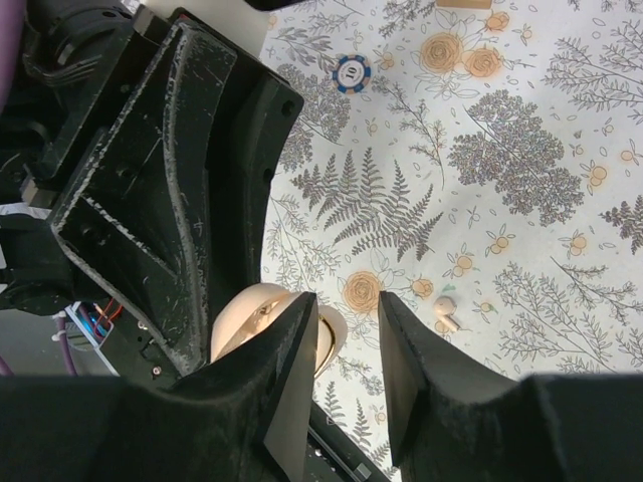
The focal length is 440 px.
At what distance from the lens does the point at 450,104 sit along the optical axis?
396 millimetres

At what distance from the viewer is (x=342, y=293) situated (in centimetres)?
42.3

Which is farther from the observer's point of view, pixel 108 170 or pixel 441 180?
pixel 441 180

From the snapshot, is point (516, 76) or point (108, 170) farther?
point (516, 76)

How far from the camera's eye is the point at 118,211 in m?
0.17

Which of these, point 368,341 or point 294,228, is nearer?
point 368,341

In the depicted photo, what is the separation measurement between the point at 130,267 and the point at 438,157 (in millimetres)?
301

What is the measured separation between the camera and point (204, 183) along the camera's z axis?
0.17 metres

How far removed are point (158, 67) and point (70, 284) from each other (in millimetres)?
354

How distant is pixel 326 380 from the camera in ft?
1.39

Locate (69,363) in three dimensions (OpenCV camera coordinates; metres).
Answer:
(-0.303, 0.148, 0.540)

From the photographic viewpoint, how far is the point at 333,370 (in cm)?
42.1

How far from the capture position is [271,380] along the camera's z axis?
0.08 metres

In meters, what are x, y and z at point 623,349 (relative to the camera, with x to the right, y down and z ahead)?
(0.241, 0.087, 0.328)

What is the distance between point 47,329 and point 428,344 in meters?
0.61

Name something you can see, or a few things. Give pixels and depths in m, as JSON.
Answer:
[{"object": "case", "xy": [246, 313], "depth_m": 0.156}, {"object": "blue poker chip", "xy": [352, 72], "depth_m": 0.437}]

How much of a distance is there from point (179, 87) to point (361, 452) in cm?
36.9

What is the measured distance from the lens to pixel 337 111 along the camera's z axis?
17.33 inches
